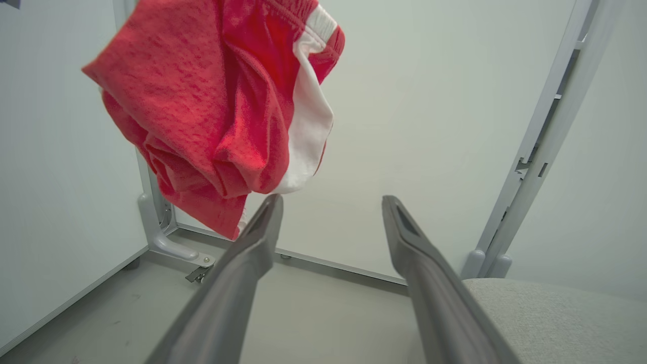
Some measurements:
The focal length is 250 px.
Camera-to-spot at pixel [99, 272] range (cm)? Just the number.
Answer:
61.0
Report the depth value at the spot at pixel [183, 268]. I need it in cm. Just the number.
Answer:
78.8
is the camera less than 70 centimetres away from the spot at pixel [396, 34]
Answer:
Yes
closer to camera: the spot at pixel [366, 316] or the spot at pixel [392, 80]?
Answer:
spot at pixel [392, 80]
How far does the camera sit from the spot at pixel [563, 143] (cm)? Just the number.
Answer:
54.4
